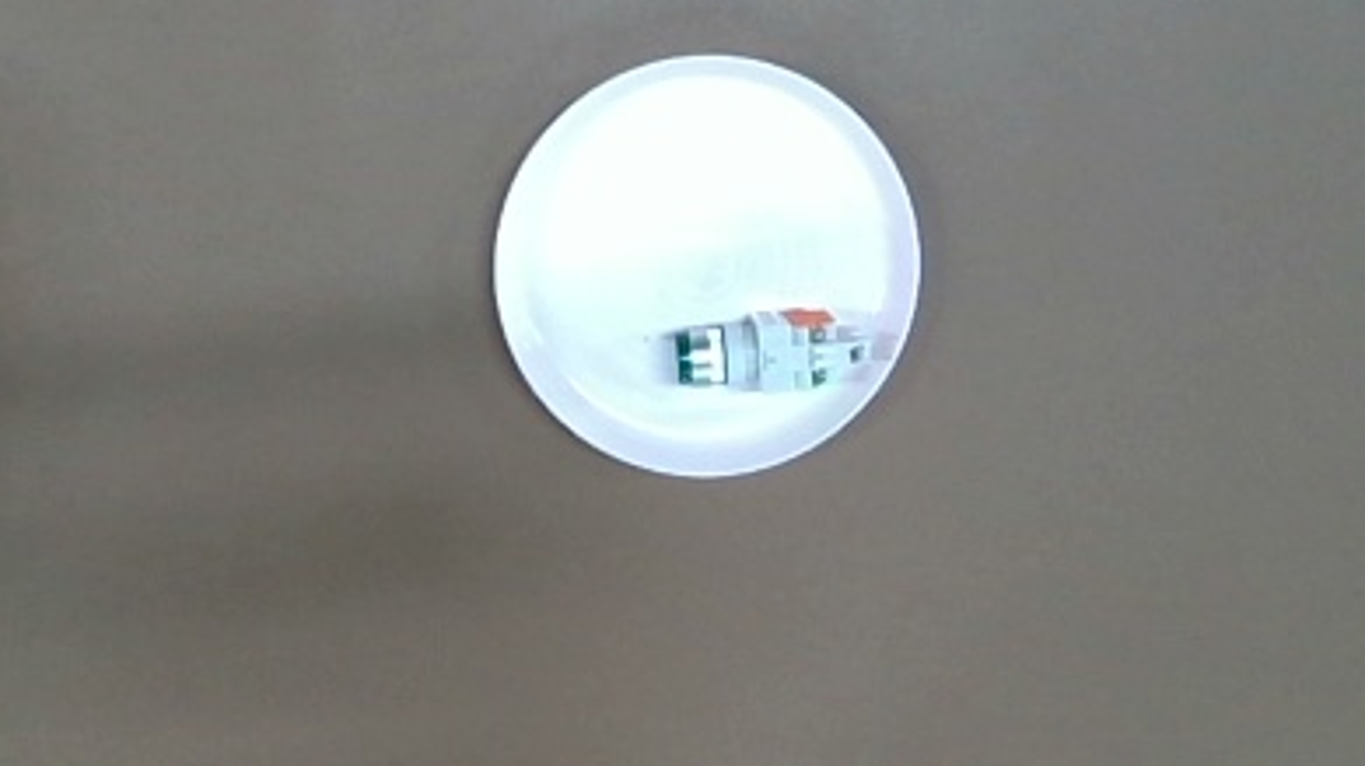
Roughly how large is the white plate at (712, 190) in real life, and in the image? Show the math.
Actual span ≈ 18.5 cm
Edge pixels: (495, 265), (918, 265)
Span in pixels = 918 - 495 = 423 px
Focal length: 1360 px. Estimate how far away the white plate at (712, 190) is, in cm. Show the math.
Depth = focal length × actual span / span in pixels = 1360 × 18.5 / 423 = 59.5 cm
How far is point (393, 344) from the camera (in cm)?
61.4
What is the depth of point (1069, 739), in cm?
63.8
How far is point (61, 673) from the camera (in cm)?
64.0
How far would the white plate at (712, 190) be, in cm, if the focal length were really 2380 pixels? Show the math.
Depth = focal length × actual span / span in pixels = 2380 × 18.5 / 423 = 104.1 cm
